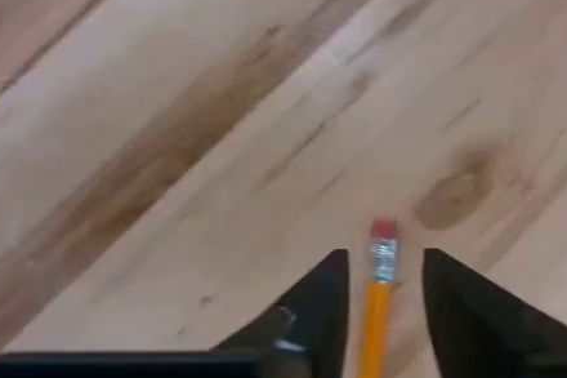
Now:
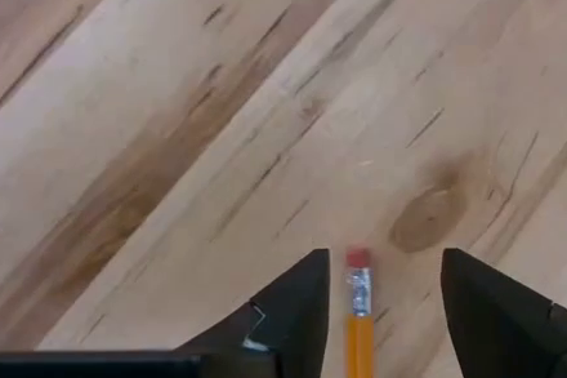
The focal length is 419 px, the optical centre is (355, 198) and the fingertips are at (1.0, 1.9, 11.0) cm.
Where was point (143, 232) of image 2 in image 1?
[185, 183]
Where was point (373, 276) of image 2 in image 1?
[398, 248]
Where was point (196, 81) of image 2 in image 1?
[253, 38]
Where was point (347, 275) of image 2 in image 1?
[372, 244]
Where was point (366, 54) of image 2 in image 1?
[417, 34]
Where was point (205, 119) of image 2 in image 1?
[258, 77]
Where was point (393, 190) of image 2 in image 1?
[425, 169]
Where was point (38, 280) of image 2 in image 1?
[81, 218]
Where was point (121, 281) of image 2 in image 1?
[160, 228]
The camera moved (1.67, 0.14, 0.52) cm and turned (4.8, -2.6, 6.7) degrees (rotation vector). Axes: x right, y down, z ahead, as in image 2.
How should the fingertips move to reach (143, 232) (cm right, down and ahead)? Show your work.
In image 1: (185, 183)
Lens distortion: small
With the camera's turn undone = (185, 183) rotated by (-4.8, 2.6, -6.7) degrees = (208, 237)
Parallax in x = 208 - 143 = 65 px
Pixels from centre = 208 - 355 = -147 px
Depth = (focal length * move right - pixels from centre * move ahead) / parallax = (419 * 1.67 - (-147) * 0.52) / 65 = (699.73 - (-76.44)) / 65 = 776.17 / 65 = 11.9 cm
Right of the camera = (x - centre x) * depth / focal length = (143 - 355) * 11.9 / 419 = -6.0 cm
Down from the camera = (y - centre y) * depth / focal length = (232 - 198) * 11.9 / 419 = 1.0 cm
Offset = (right, down, depth) - fingertips = (-6.0, 1.0, 11.9) - (1.0, 1.9, 11.0) = (-7.0, -0.9, 0.9) cm
Would closing now pinch that exact spot? no
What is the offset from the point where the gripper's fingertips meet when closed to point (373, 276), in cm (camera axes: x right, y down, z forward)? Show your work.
In image 1: (398, 248)
Lens distortion: small
With the camera's turn undone = (398, 248) rotated by (-4.8, 2.6, -6.7) degrees = (426, 278)
Parallax in x = 426 - 373 = 53 px
Pixels from centre = 426 - 355 = 71 px
Depth = (focal length * move right - pixels from centre * move ahead) / parallax = (419 * 1.67 - 71 * 0.52) / 53 = (699.73 - 36.92) / 53 = 662.81 / 53 = 12.5 cm
Right of the camera = (x - centre x) * depth / focal length = (373 - 355) * 12.5 / 419 = 0.5 cm
Down from the camera = (y - centre y) * depth / focal length = (276 - 198) * 12.5 / 419 = 2.3 cm
Offset = (right, down, depth) - fingertips = (0.5, 2.3, 12.5) - (1.0, 1.9, 11.0) = (-0.5, 0.4, 1.5) cm
Would closing now pinch that exact spot? maybe
